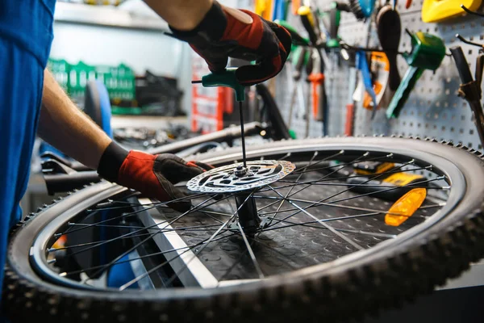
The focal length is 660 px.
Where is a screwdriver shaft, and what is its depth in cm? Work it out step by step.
Location: (242, 135)
Edges: (239, 101), (244, 167)
Size in pixels = √((244 − 239)² + (167 − 101)²) = 66 px
Real size ≈ 9.5 cm
Distance from the camera = focal length × real size ÷ size in pixels = 660 × 9.5 ÷ 66 = 95.0 cm
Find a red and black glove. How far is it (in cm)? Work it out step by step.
Location: (150, 173)
Edges: (100, 161), (212, 167)
Size in pixels = √((212 − 100)² + (167 − 161)²) = 112 px
Real size ≈ 18.1 cm
Distance from the camera = focal length × real size ÷ size in pixels = 660 × 18.1 ÷ 112 = 106.7 cm
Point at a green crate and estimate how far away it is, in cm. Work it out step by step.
Location: (100, 73)
Edges: (49, 69), (135, 86)
Size in pixels = √((135 − 49)² + (86 − 69)²) = 88 px
Real size ≈ 37.6 cm
Distance from the camera = focal length × real size ÷ size in pixels = 660 × 37.6 ÷ 88 = 282.0 cm
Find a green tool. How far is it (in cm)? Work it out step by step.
Location: (239, 94)
Edges: (219, 72), (246, 168)
Size in pixels = √((246 − 219)² + (168 − 72)²) = 100 px
Real size ≈ 14.0 cm
Distance from the camera = focal length × real size ÷ size in pixels = 660 × 14.0 ÷ 100 = 92.4 cm
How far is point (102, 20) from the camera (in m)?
2.923
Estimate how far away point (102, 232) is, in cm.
119.4
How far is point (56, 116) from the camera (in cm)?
104.7
